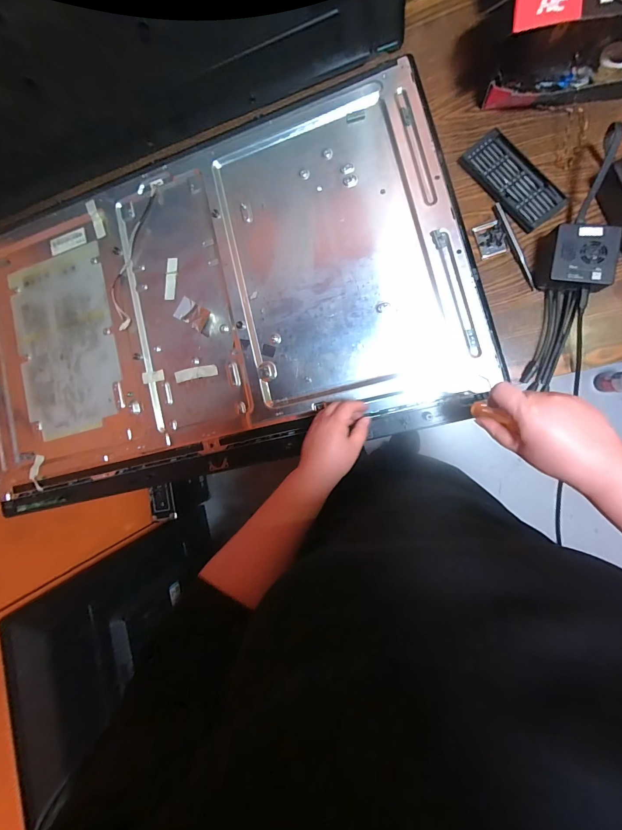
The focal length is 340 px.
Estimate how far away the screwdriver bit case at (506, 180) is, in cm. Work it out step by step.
Edges: (475, 142), (550, 220)
True size parallel to the image plane ≈ 15.9 cm
Size in pixels = √((550 − 475)² + (220 − 142)²) = 108 px
Depth = focal length × true size ÷ size in pixels = 340 × 15.9 ÷ 108 = 50.1 cm
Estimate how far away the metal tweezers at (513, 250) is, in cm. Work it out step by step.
Edges: (495, 203), (534, 290)
True size parallel to the image plane ≈ 14.1 cm
Size in pixels = √((534 − 495)² + (290 − 203)²) = 95 px
Depth = focal length × true size ÷ size in pixels = 340 × 14.1 ÷ 95 = 50.5 cm
